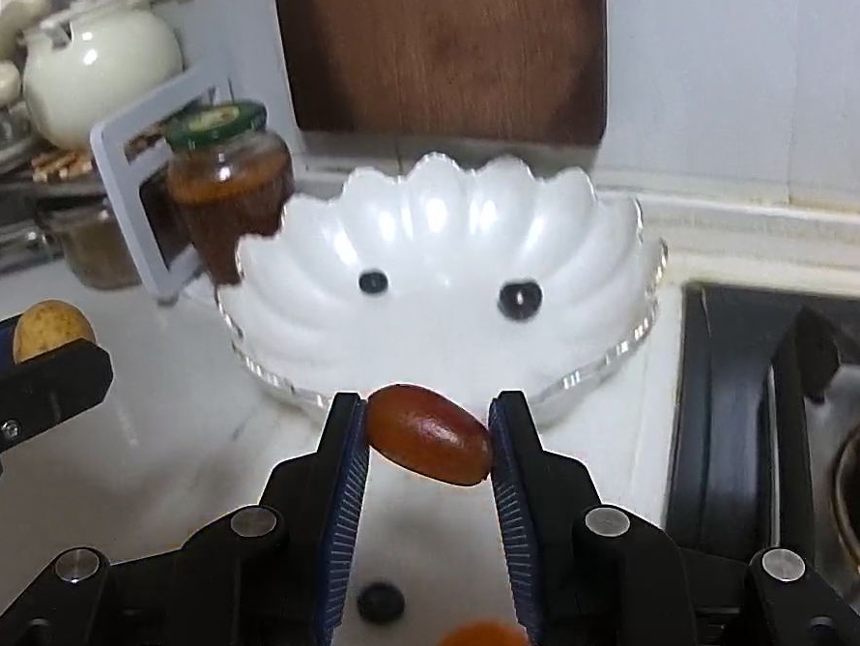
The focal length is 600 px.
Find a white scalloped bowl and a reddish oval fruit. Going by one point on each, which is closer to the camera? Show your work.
White scalloped bowl: at (448, 231), depth: about 48.0 cm
Reddish oval fruit: at (416, 427), depth: about 11.2 cm
Depths: 11.2 < 48.0
Answer: reddish oval fruit
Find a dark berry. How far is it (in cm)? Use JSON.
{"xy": [379, 601], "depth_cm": 23.3}
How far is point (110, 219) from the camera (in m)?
0.465
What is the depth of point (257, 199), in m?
0.430
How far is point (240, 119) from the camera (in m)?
0.417
